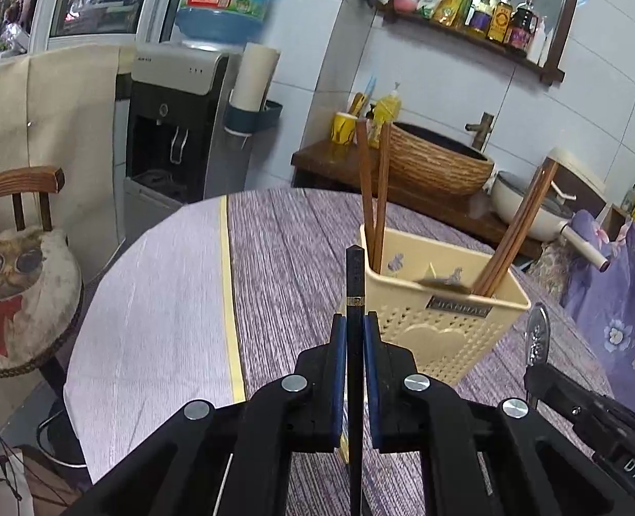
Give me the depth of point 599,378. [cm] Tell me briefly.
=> Point 599,378 has a depth from the camera of 34 centimeters.
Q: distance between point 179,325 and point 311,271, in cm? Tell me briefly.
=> The real-world distance between point 179,325 and point 311,271 is approximately 19 centimeters.
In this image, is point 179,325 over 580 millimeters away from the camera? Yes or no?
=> No
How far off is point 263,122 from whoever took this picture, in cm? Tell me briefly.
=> Point 263,122 appears at a camera distance of 75 centimeters.
